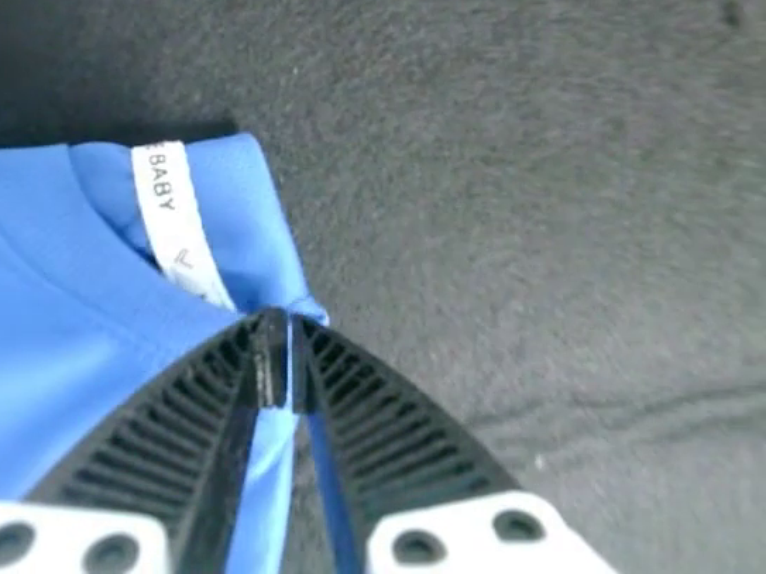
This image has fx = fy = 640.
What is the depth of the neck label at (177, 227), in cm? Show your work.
Actual size: about 3.9 cm
Opposite edges: (150, 143), (199, 295)
Size in the image = sqrt((199 - 150)^2 + (295 - 143)^2) = 160 px
Distance from the camera = focal length * actual size / size in the image = 640 * 3.9 / 160 = 15.6 cm
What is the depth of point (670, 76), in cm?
16.0
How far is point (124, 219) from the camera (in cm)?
15.8
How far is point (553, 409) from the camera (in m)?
0.174
